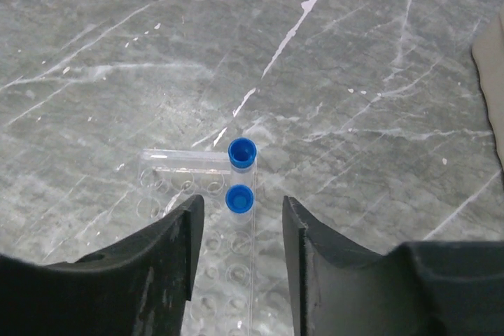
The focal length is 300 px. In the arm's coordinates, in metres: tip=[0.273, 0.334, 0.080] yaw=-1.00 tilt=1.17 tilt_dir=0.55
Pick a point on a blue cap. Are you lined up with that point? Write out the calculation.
Blue cap: at (241, 147)
Where the gripper would land if lowered straight down: (243, 204)
Offset right in the picture ≈ -0.001 m
Offset up in the picture ≈ 0.024 m
Picture right, in the arm's axes = (cos(yaw), sin(yaw)) = (cos(-1.00), sin(-1.00)) = (0.540, -0.841)
Picture up, in the arm's axes = (-sin(yaw), cos(yaw)) = (0.841, 0.540)
Move = offset right × picture right + offset up × picture up = -0.001 × (0.540, -0.841) + 0.024 × (0.841, 0.540) = (0.020, 0.014) m
Goal = tip + move = (0.273, 0.334) + (0.020, 0.014) = (0.293, 0.348) m
Distance to move = √(0.020² + 0.014²) = 0.024 m
Lined up (within 0.02 m)? 0.024 ≥ 0.02, so no
